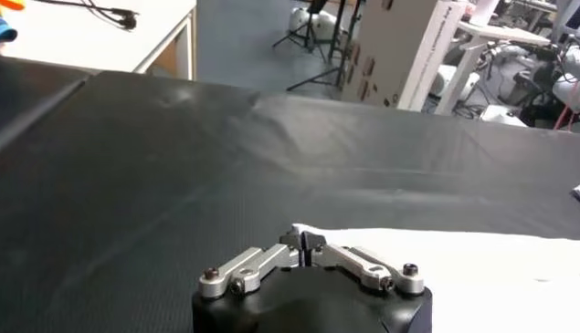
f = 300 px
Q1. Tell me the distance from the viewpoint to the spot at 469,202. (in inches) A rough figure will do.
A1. I'd say 12 inches.

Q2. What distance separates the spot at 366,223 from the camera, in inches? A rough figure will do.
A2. Approximately 10 inches.

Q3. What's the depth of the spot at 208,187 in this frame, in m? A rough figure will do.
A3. Looks like 0.26 metres.

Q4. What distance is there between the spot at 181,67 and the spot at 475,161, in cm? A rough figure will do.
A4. Just about 86 centimetres.

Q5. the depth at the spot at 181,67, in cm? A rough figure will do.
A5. About 93 centimetres.

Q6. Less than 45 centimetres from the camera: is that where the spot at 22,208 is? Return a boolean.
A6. True

